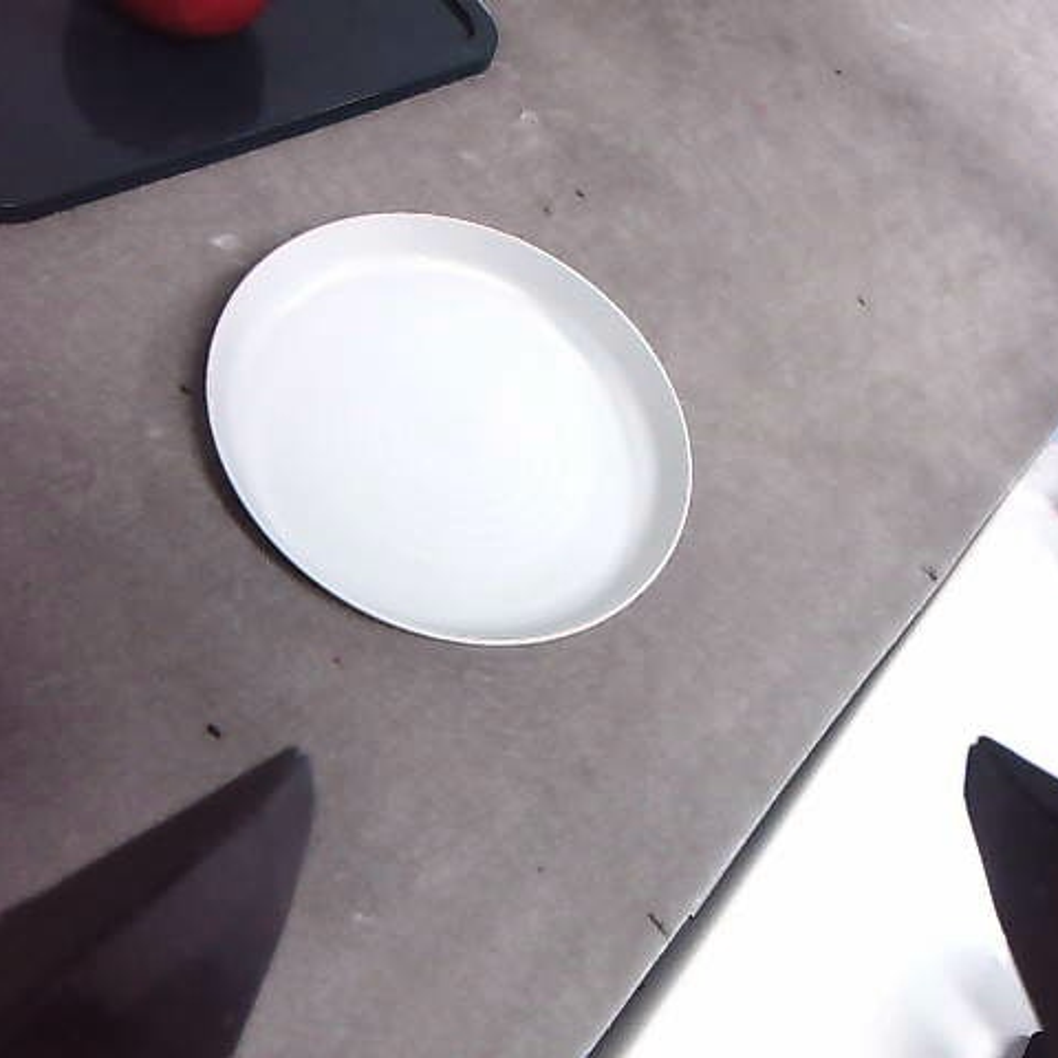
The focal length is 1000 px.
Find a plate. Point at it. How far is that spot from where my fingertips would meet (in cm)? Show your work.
Where the fingertips would meet: pixel (650, 770), depth ≈ 12.3 cm
Plate: pixel (446, 428), depth ≈ 39.2 cm
Ahead = object depth − fingertip depth = 39.2 − 12.3 = 26.9 cm
Right of the fingertips ≈ -7.8 cm
Down from the fingertips ≈ -6.9 cm
Straight-line distance = √(ahead² + right² + down²) = √(26.9² + (-7.8)² + (-6.9)²) = 28.8 cm
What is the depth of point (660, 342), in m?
0.470
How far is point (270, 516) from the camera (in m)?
0.343
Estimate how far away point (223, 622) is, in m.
0.326
